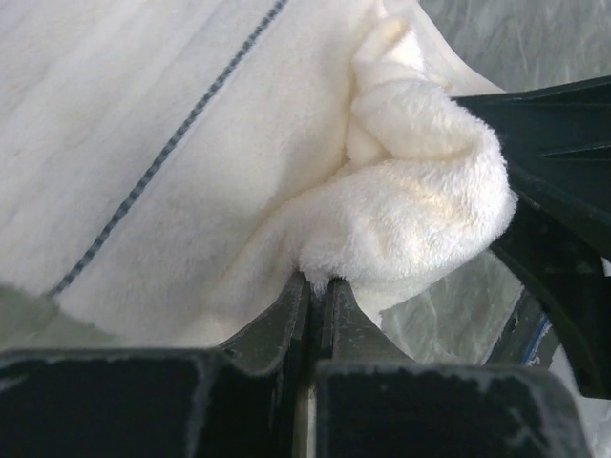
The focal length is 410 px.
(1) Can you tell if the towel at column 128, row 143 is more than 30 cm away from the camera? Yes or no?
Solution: no
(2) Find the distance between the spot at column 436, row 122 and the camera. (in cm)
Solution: 13.3 cm
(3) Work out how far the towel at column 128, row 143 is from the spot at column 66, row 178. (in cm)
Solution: 2.1 cm
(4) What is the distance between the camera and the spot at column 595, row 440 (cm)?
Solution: 2.9 cm
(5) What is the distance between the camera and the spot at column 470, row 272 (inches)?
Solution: 10.3 in
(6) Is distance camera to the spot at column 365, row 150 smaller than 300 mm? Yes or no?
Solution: yes
